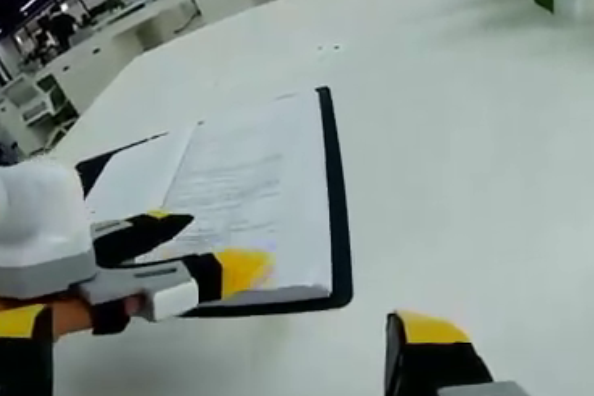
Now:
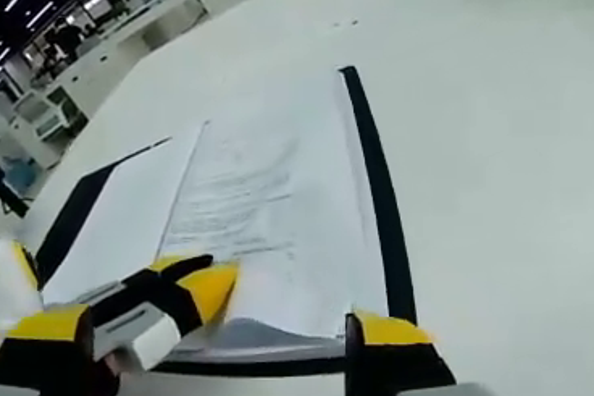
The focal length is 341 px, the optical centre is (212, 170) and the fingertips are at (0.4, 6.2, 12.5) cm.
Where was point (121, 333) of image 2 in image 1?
[147, 282]
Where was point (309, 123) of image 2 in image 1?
[287, 132]
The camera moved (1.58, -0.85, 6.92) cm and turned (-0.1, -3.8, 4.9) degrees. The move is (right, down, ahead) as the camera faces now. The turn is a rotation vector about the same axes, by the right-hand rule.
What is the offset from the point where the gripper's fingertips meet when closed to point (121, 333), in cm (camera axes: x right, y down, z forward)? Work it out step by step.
In image 1: (147, 282)
Lens distortion: too large to triangulate
Estimated depth ≈ 16.0 cm
Right of the camera ≈ -4.7 cm
Down from the camera ≈ 8.5 cm
Offset = (right, down, depth) - fingertips = (-4.7, 8.5, 16.0) - (0.4, 6.2, 12.5) = (-5.1, 2.3, 3.5) cm
Would closing now pinch that exact spot? no
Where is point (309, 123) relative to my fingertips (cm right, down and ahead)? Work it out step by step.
In image 1: (287, 132)
Lens distortion: small
Without the rotation = (287, 132) rotated by (0.1, 3.8, -4.9) degrees = (307, 123)
Parallax in x = 307 - 309 = -2 px, too small to triangulate
Estimated depth ≈ 31.3 cm
Right of the camera ≈ 9.2 cm
Down from the camera ≈ -4.5 cm
Offset = (right, down, depth) - fingertips = (9.2, -4.5, 31.3) - (0.4, 6.2, 12.5) = (8.8, -10.7, 18.8) cm
Would closing now pinch that exact spot? no
